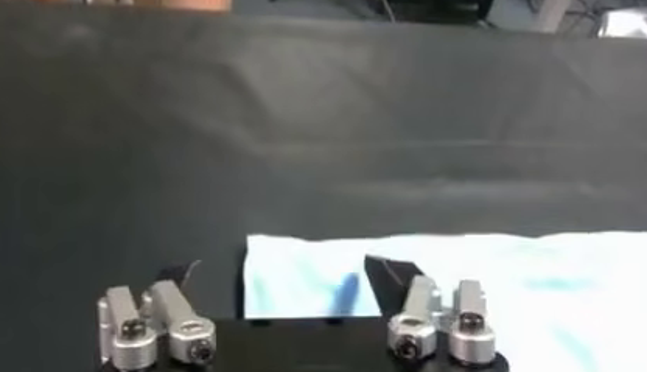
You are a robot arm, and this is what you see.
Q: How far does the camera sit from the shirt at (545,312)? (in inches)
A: It's 10 inches away.
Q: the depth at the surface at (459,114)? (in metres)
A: Estimated at 0.36 metres.
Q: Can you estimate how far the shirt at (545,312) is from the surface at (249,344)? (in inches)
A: About 6 inches, straight-line.
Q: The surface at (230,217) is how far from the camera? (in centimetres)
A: It's 26 centimetres away.
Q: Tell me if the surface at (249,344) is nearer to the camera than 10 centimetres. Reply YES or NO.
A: NO.
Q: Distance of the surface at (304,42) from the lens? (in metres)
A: Looks like 0.39 metres.
